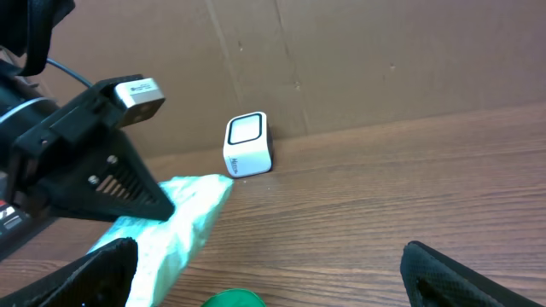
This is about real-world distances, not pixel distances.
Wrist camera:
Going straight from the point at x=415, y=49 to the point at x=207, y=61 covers 17.1 inches.
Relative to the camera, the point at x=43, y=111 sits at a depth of 7.2 inches.
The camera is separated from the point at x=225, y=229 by 16.4 inches.
